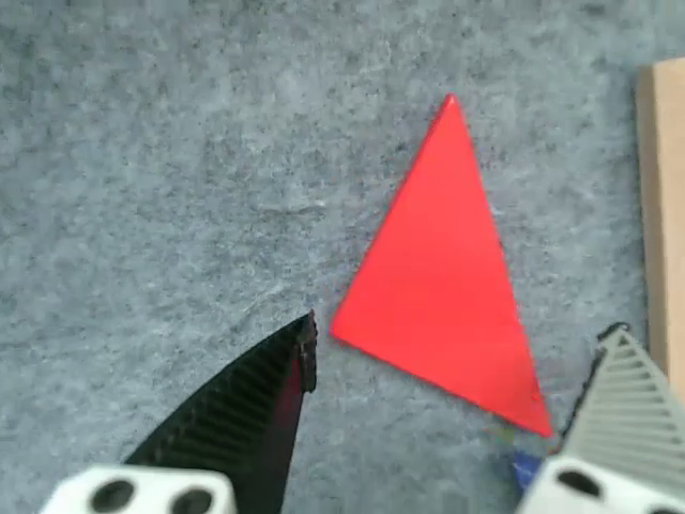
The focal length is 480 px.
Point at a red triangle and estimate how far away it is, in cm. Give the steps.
Position in the image: (429, 304)
Edges: (337, 311), (505, 263)
Apparent size = √((505 - 337)² + (311 - 263)²) = 175 px
True size ≈ 4.4 cm
Distance from the camera = focal length × true size / apparent size = 480 × 4.4 / 175 = 12.1 cm
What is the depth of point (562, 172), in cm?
12.2
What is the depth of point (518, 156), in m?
0.122
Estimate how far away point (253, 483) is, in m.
0.079
